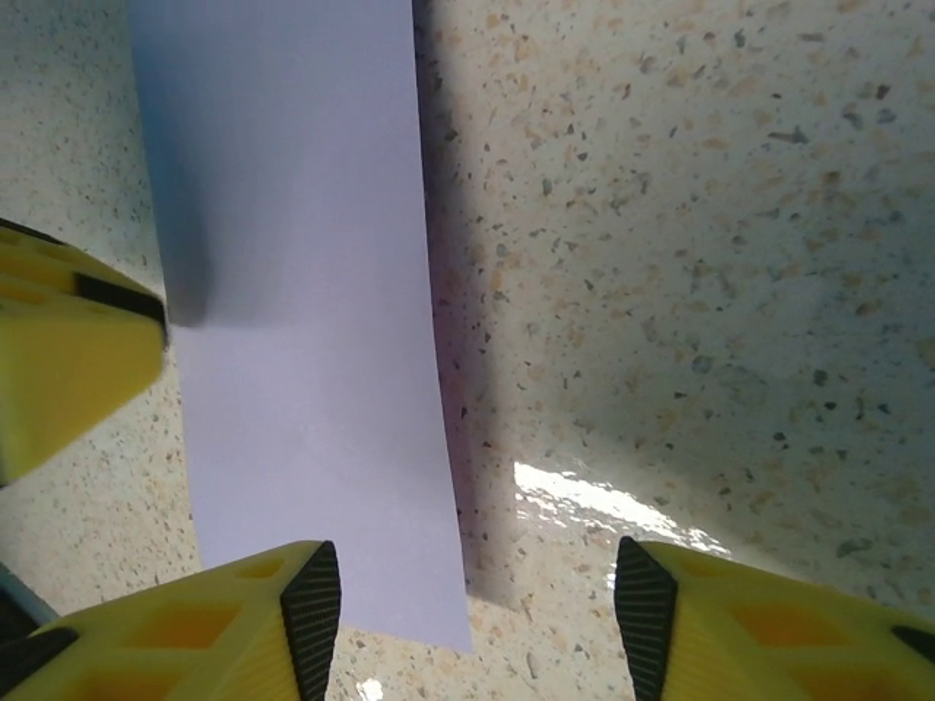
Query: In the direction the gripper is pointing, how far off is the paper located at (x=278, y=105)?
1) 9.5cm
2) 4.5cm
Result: 1
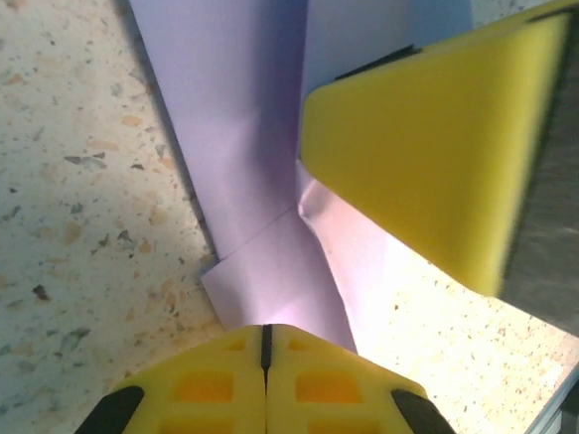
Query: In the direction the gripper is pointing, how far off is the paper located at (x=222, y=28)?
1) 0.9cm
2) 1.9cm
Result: 2
